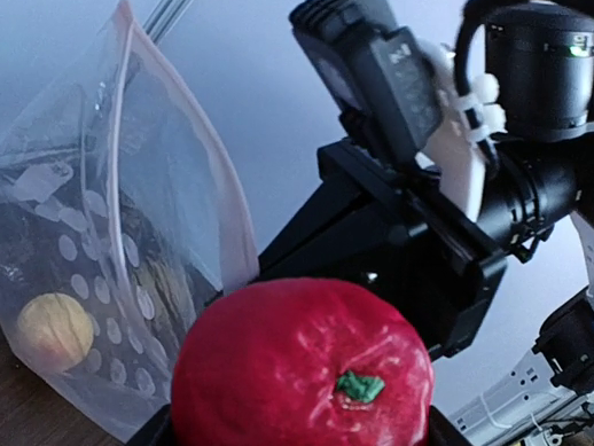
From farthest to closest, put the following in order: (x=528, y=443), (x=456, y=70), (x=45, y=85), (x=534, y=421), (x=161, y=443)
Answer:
(x=528, y=443)
(x=534, y=421)
(x=45, y=85)
(x=456, y=70)
(x=161, y=443)

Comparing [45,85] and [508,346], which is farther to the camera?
[508,346]

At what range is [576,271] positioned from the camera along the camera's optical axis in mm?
546

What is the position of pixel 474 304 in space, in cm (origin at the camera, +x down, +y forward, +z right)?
(3.0, 13.1, 6.6)

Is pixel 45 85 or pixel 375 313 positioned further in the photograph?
pixel 45 85

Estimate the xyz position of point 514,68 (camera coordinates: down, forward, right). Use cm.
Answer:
(-7.0, 14.5, 9.8)

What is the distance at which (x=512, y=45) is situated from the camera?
0.461 ft

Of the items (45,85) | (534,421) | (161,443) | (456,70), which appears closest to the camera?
(161,443)

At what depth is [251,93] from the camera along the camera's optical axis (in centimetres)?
60.3

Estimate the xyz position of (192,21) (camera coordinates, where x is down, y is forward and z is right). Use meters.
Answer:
(-0.352, 0.594, -0.182)

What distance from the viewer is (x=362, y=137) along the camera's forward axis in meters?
0.120

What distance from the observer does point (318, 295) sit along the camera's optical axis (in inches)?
3.37

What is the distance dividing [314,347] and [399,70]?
72mm

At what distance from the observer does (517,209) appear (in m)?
0.161

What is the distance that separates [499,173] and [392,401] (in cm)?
13.3

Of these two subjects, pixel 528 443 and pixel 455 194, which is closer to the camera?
pixel 455 194

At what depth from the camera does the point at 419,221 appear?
13.7 centimetres

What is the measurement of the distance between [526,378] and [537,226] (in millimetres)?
285

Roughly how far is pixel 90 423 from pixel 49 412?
1.71 inches

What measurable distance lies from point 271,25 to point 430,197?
53.9 cm

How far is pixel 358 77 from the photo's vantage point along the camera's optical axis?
94mm

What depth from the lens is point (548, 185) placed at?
0.170 m

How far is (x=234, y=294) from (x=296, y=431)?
0.037 metres
